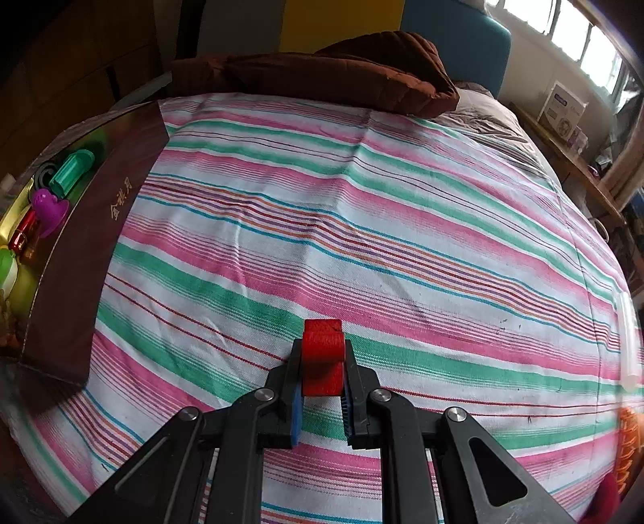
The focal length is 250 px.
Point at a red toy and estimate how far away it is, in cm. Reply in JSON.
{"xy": [323, 339], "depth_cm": 9.3}
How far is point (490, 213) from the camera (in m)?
0.198
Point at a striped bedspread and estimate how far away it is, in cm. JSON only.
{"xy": [468, 282], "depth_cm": 15.7}
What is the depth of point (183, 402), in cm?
10.3
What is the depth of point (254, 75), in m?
0.259
